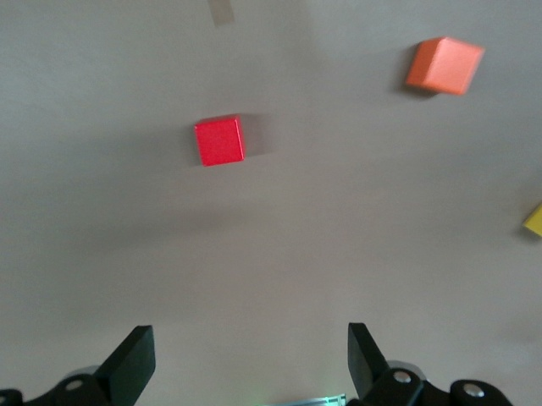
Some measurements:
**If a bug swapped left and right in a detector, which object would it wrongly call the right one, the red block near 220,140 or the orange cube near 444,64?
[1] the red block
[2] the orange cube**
1

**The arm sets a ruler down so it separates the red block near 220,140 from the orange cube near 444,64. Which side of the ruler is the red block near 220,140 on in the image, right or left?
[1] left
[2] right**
1

